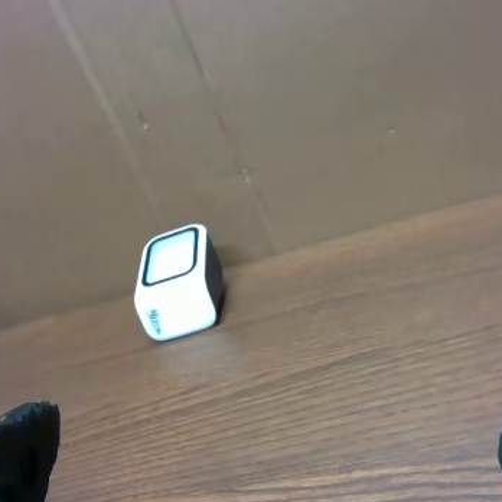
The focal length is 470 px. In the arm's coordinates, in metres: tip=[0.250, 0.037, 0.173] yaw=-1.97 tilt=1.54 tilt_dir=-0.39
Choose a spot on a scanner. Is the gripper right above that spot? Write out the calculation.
Scanner: at (176, 283)
Going straight down, the gripper lands: below the picture
Offset right in the picture ≈ -0.172 m
Offset up in the picture ≈ 0.389 m
Picture right, in the arm's axes = (cos(yaw), sin(yaw)) = (cos(-1.97), sin(-1.97)) = (-0.389, -0.921)
Picture up, in the arm's axes = (-sin(yaw), cos(yaw)) = (0.921, -0.389)
Move = offset right × picture right + offset up × picture up = -0.172 × (-0.389, -0.921) + 0.389 × (0.921, -0.389) = (0.425, 0.007) m
Goal = tip + move = (0.250, 0.037) + (0.425, 0.007) = (0.675, 0.044) m
Length of the move = √(0.425² + 0.007²) = 0.425 m
Lined up (within 0.02 m)? 0.425 ≥ 0.02, so no
